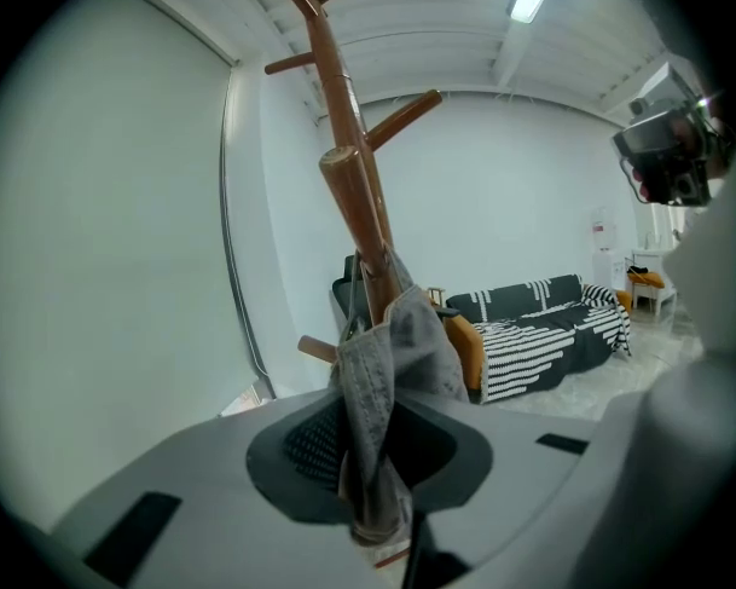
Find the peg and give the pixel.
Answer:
[351, 195]

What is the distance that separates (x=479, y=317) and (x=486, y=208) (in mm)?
1110

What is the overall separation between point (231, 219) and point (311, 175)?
2.560 ft

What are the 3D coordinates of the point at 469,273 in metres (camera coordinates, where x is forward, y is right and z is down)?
(1.708, 1.027, -0.207)

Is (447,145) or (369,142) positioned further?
(447,145)

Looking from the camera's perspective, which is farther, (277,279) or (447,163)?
(447,163)

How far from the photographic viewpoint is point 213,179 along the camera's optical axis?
63.9 centimetres

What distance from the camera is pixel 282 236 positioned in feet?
2.508

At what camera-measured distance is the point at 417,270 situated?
1782 mm

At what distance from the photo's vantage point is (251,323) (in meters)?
0.801

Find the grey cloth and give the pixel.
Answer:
(388, 358)

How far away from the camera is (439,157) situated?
156.8cm

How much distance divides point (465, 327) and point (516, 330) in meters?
0.473

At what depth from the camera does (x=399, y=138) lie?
5.217ft

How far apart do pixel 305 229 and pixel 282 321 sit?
563mm

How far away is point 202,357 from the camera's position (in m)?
0.539

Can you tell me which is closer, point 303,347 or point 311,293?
point 303,347

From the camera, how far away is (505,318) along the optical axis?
1.545 metres

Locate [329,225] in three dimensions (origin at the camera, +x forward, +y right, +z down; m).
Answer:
(1.480, -0.329, -0.589)
